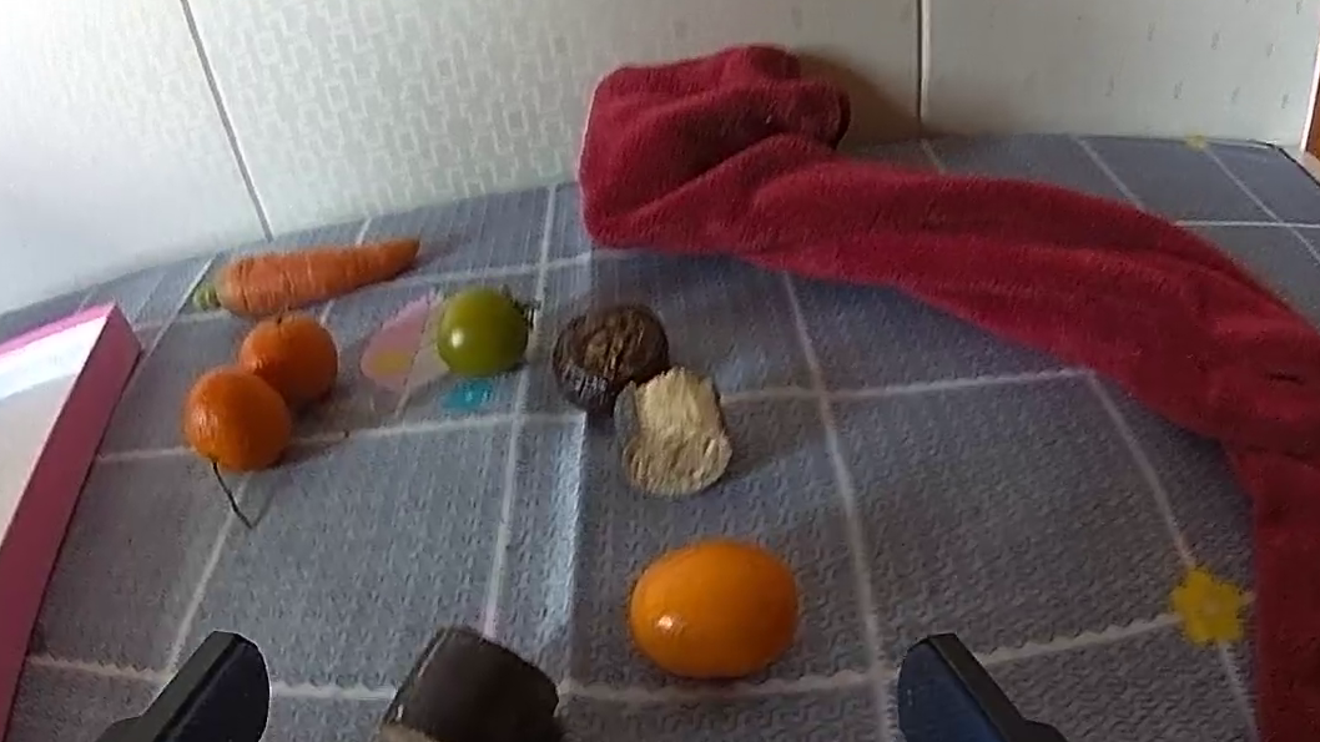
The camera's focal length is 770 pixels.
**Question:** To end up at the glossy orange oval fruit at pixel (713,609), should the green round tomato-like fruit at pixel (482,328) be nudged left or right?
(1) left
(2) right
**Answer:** (2)

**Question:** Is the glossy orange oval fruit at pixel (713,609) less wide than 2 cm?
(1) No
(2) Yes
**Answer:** (1)

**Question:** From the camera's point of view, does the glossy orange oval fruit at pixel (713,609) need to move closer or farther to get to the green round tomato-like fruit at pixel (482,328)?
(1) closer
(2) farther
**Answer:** (2)

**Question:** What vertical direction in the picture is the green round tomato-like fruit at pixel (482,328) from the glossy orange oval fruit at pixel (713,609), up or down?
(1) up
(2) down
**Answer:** (1)

